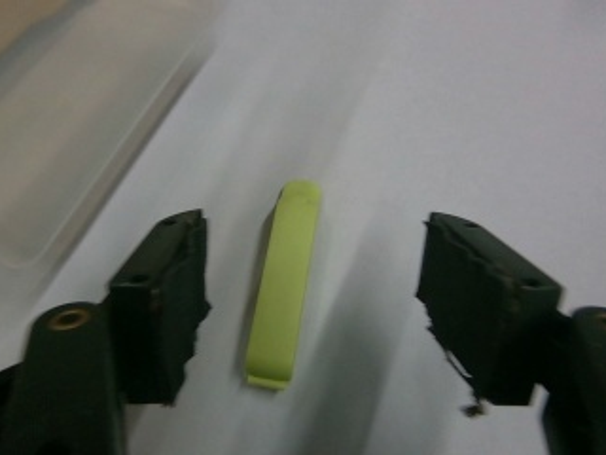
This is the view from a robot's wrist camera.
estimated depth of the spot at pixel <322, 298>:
125 mm
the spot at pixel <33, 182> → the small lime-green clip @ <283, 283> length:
97 mm
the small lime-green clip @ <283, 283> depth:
114 mm
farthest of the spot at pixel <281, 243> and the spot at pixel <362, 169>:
the spot at pixel <362, 169>
